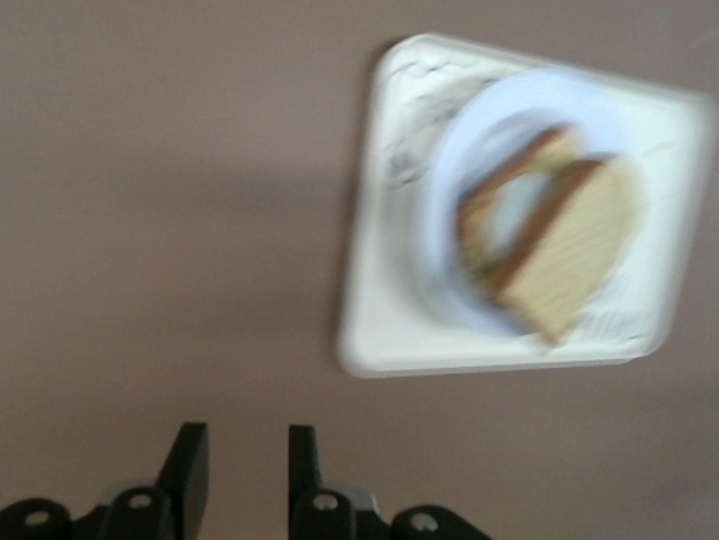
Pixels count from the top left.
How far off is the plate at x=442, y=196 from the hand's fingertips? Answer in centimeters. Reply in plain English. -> I estimate 36.5 centimeters.
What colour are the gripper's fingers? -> Black
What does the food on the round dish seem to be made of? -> It seems to be made of slices of bread.
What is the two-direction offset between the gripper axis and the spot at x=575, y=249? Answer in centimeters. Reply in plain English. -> The move is 25.9 centimeters to the right and 4.4 centimeters up.
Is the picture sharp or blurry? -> Blurry, especially on the right
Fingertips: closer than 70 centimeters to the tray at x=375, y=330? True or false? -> true
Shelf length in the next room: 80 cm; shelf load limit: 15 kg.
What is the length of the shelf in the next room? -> 80 cm
